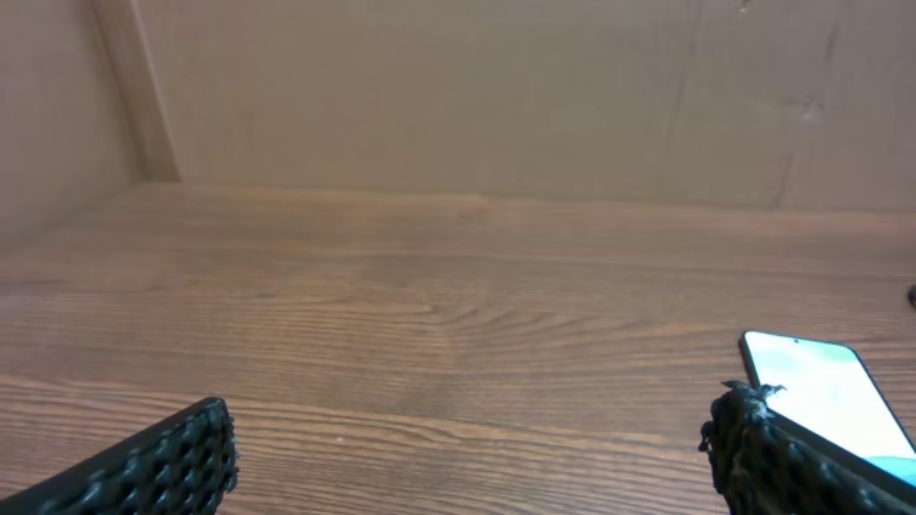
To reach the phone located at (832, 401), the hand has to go right.
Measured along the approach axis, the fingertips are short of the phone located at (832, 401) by 16 centimeters.
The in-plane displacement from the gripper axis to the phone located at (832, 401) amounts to 24 centimeters right and 14 centimeters down.
